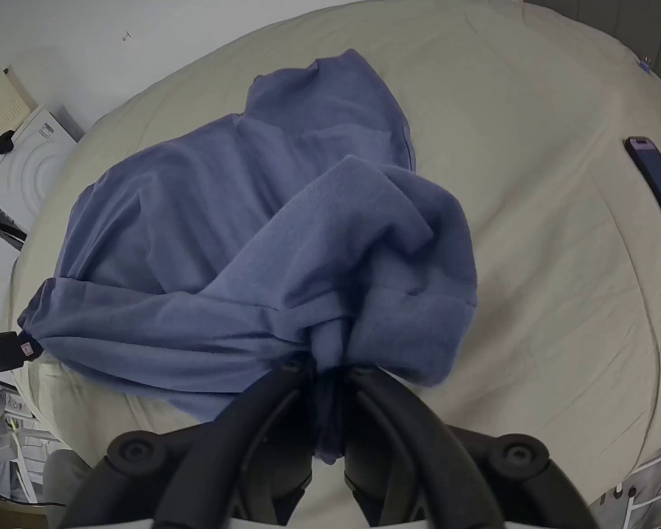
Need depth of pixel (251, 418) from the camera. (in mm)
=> 62 mm.
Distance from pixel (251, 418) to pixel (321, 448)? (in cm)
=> 4.9 cm.
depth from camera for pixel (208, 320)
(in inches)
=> 5.2 in.
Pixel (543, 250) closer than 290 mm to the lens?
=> Yes.
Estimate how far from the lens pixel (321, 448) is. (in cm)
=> 9.2 cm.
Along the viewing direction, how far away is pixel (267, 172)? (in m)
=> 0.202 m.
